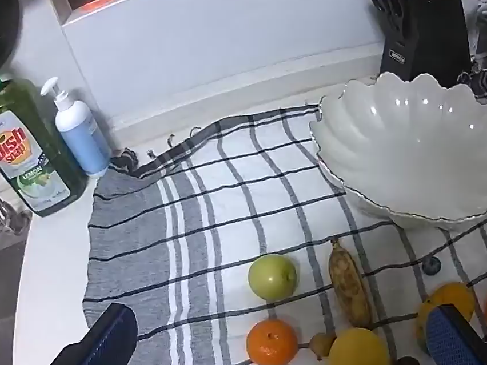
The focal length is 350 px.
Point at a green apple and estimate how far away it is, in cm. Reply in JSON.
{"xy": [274, 276], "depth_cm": 33.5}
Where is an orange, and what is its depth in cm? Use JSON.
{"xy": [271, 340], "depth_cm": 29.5}
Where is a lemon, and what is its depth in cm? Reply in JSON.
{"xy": [359, 361], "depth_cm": 26.1}
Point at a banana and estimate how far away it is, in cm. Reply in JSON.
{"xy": [343, 273], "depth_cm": 34.4}
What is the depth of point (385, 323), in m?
0.33
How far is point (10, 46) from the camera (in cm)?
37.2
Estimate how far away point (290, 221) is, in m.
0.43
